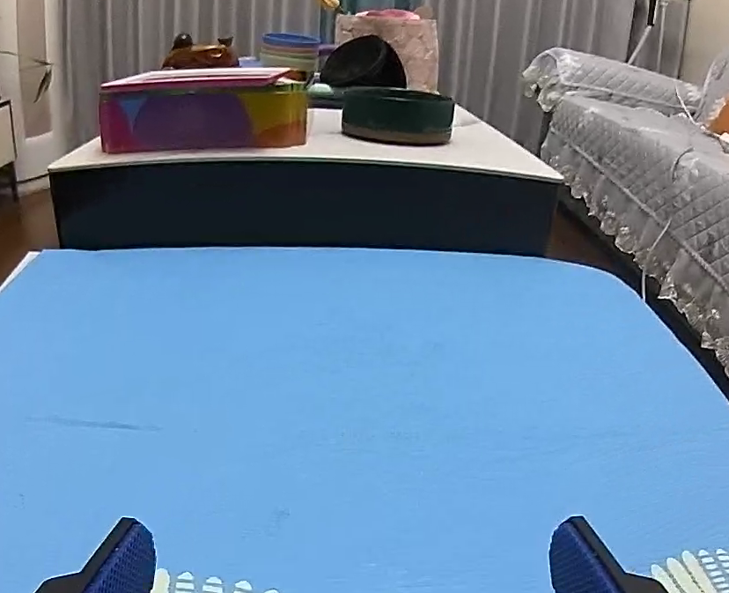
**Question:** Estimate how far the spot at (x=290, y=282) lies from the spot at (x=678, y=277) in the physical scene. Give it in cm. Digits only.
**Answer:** 94.4

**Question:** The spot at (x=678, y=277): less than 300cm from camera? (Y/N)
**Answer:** Y.

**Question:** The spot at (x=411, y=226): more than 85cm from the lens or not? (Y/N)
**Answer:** N.

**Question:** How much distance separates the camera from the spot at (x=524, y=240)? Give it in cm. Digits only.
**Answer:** 61.1

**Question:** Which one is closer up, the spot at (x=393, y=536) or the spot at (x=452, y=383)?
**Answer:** spot at (x=393, y=536)

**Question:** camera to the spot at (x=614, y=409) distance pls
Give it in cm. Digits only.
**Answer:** 37.5

